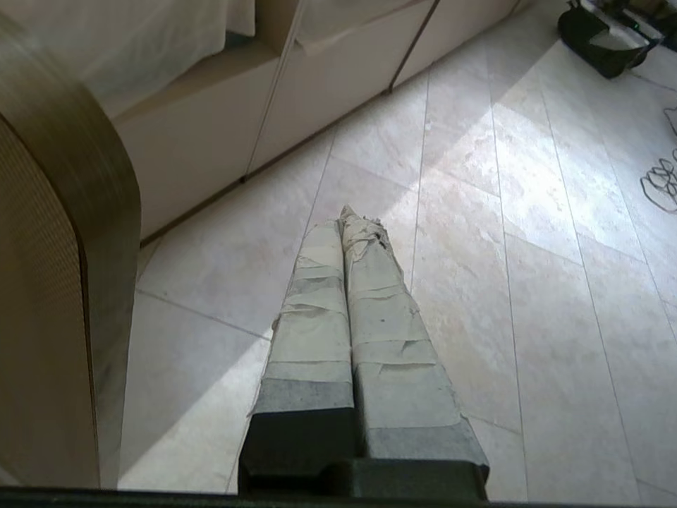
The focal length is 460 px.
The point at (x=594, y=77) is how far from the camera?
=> Roughly 270.9 cm.
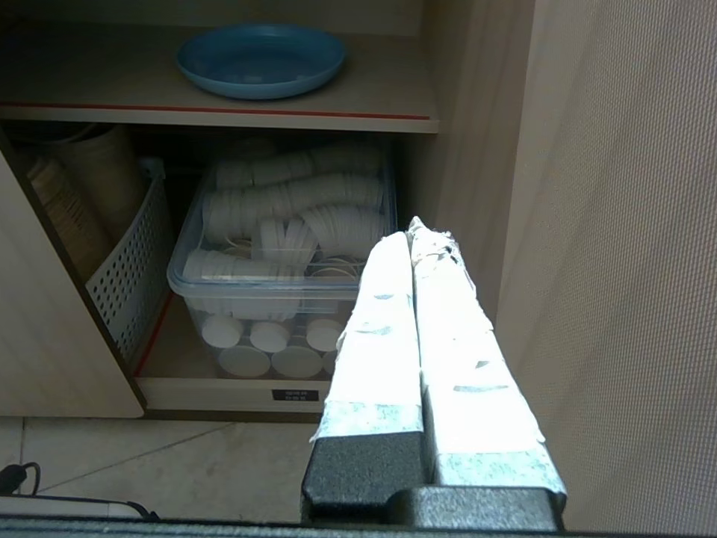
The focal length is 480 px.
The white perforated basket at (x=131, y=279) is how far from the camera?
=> Roughly 74.7 cm.
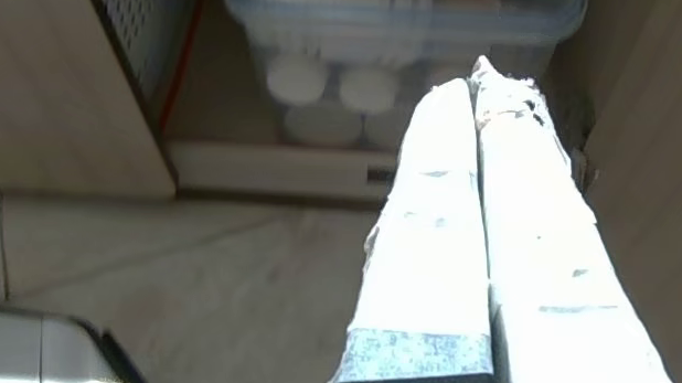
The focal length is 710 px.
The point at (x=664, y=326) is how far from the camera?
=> Roughly 48.3 cm.
